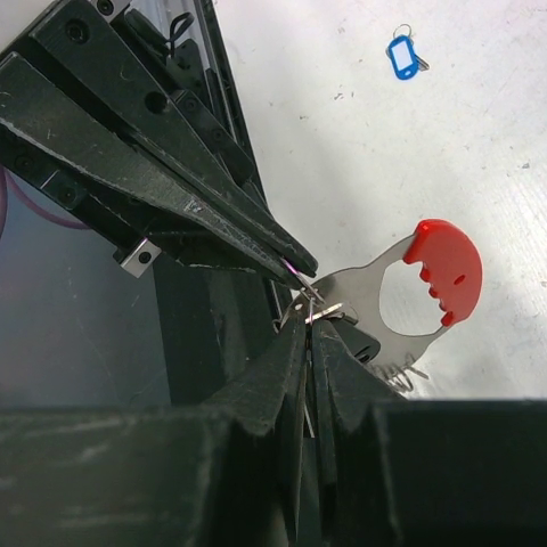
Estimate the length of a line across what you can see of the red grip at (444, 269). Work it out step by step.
Real span ~ 2.6 cm
Edge pixels: (425, 281), (477, 249)
Apparent span = sqrt((477 - 425)**2 + (281 - 249)**2) = 61 px
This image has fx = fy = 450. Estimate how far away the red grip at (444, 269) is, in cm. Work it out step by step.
Depth = focal length * real span / apparent span = 450 * 2.6 / 61 = 19.2 cm
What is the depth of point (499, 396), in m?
0.308
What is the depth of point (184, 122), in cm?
16.1
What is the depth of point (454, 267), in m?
0.194
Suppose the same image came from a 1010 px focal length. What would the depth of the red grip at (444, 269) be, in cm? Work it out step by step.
Depth = focal length * real span / apparent span = 1010 * 2.6 / 61 = 43.0 cm
